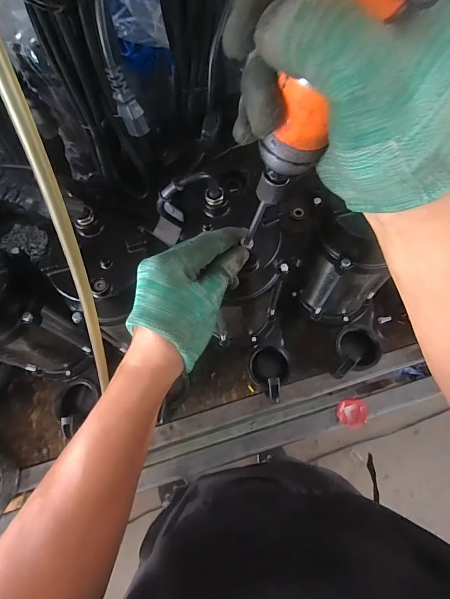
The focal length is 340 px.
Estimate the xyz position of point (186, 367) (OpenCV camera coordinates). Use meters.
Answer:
(-0.033, 0.057, 0.288)

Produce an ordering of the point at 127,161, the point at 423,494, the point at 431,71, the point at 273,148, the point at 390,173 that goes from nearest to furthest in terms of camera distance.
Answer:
the point at 431,71 → the point at 390,173 → the point at 273,148 → the point at 127,161 → the point at 423,494

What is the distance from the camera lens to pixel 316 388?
2.130 ft

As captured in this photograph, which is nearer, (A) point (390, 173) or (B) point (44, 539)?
(A) point (390, 173)

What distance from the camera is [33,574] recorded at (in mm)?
243

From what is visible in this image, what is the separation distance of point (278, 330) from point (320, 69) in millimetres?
513

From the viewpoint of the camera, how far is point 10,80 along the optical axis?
141 mm

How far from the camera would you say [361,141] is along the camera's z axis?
141 millimetres

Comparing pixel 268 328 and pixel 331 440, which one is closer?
pixel 268 328

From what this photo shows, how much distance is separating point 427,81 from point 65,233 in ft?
0.611

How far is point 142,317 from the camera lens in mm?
276

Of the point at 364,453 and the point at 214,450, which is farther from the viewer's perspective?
the point at 364,453

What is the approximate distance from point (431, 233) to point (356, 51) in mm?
107

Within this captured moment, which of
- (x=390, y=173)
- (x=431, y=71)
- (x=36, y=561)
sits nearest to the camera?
(x=431, y=71)

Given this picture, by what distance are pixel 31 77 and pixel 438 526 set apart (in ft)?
5.461

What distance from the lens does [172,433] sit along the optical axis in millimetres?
636

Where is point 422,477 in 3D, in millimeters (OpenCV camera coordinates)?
(729, 661, 1266)

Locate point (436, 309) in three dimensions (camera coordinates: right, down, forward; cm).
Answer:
(13.4, 0.7, 21.6)

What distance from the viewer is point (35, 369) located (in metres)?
0.569

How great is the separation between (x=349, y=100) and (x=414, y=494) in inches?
61.18

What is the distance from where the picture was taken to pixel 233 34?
0.151 m

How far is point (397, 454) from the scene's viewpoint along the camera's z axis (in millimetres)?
1326

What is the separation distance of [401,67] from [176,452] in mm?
1265
